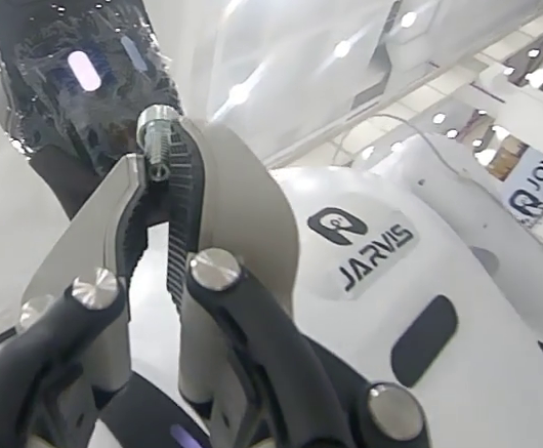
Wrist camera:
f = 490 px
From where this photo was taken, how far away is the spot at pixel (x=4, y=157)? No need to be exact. 406 cm
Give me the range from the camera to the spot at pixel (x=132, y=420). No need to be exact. 27 cm
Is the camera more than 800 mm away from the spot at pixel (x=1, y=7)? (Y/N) N
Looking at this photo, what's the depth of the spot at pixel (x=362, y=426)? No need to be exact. 8 cm
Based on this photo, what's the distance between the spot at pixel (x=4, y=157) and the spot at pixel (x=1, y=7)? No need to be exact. 431 cm
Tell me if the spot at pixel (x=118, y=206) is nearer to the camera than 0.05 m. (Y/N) N
